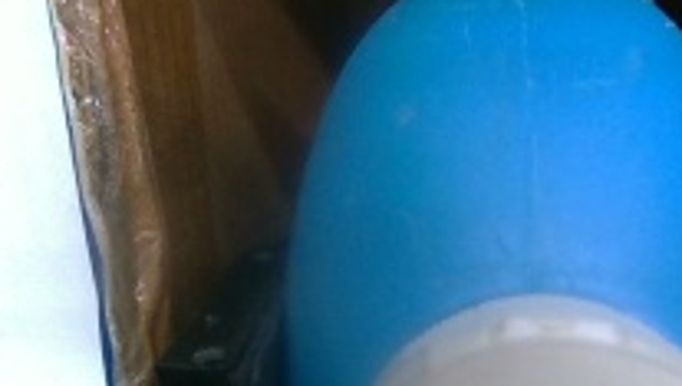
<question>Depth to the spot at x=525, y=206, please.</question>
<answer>7 centimetres</answer>
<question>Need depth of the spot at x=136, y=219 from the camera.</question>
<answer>8 centimetres</answer>
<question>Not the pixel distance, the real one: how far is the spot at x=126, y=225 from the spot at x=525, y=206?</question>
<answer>4 centimetres</answer>
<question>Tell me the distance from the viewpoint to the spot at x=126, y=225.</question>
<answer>8 centimetres</answer>
